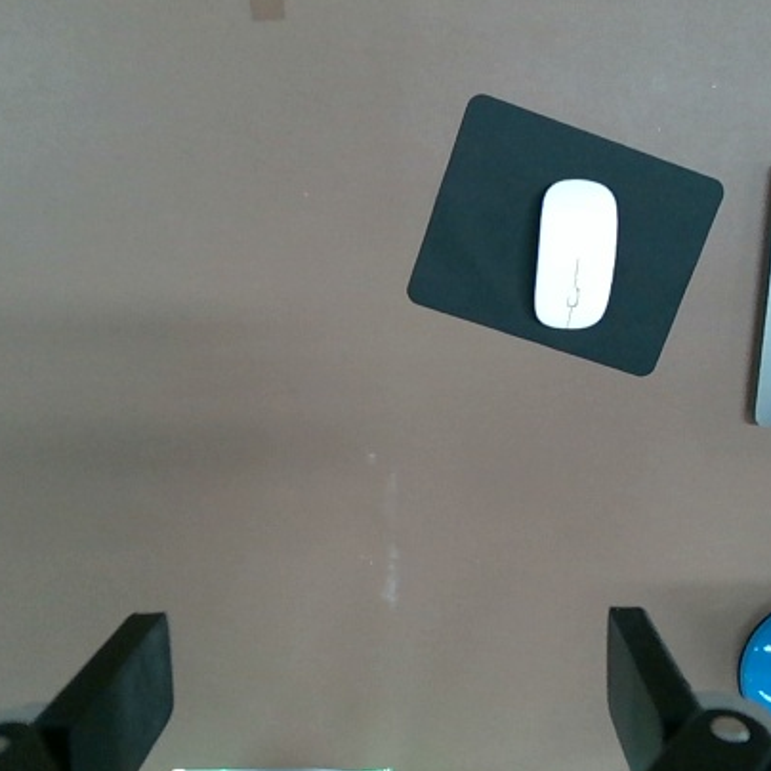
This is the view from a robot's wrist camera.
Getting the TCP in line with the mouse takes 11.2cm right and 9.5cm up.
The forward distance from the fingertips along the gripper's axis to the mouse is 40.3cm.
